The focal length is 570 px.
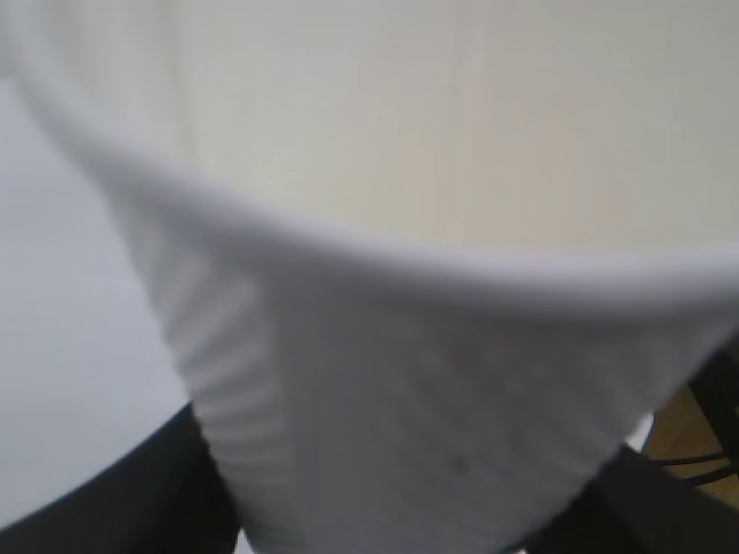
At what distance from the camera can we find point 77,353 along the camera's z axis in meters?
0.31

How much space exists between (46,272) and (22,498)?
0.16 m

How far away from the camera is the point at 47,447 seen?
10.37 inches

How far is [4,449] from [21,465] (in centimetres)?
1.3

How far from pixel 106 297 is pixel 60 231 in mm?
77

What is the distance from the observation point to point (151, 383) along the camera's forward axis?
0.988 feet

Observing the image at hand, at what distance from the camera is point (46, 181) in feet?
1.35

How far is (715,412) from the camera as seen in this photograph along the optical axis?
30.8cm

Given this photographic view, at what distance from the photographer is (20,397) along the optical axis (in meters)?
0.28

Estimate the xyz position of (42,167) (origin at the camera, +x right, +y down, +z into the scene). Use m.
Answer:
(-0.238, -0.066, 0.416)

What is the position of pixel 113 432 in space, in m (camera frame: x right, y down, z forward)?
(-0.123, 0.084, 0.276)

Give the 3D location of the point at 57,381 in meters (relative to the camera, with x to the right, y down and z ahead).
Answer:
(-0.161, 0.064, 0.296)

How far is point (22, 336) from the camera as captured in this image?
1.040 ft

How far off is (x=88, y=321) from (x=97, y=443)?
87mm

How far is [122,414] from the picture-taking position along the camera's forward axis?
0.932 ft

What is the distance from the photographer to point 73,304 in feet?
1.12
